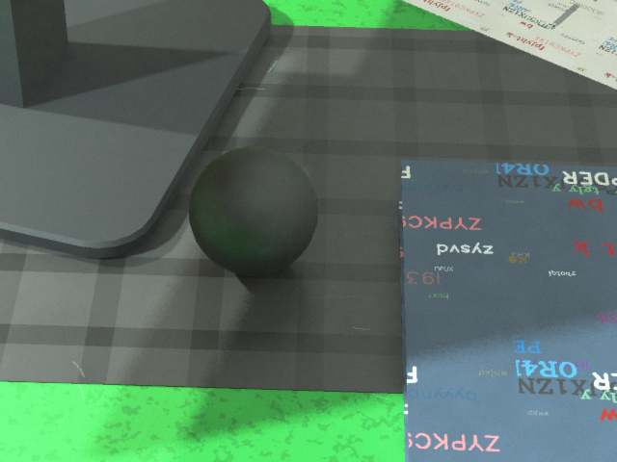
Depth to point (x=247, y=261), please. (Unit: centimeters) Roughly is fine. Spell it out. Answer: Sixty-six centimetres.
Tell me whether point (x=112, y=82) is closer to the camera than point (x=429, y=288). Yes or no? Answer: No.
depth of point (x=534, y=177)
(Unit: centimeters) Roughly is fine. Spell it out. Answer: Seventy-two centimetres.
How far does the ball seen at (x=253, y=211) lie from the point of view of this shot? (Unit: centimeters) Roughly is fine. Spell it out. Answer: Sixty-five centimetres.
the depth at point (x=61, y=47)? (Unit: centimeters) Roughly is fine. Spell it out. Answer: Seventy-nine centimetres.
Checking: how far is point (x=534, y=177) from the ball seen at (x=253, y=211)? (Unit: centimeters) Roughly is fine. Spell it out. Answer: Fourteen centimetres.
Give the depth of point (x=231, y=76) relative to the camera. (Unit: centimeters) Roughly is fine. Spell it out. Answer: Seventy-nine centimetres.
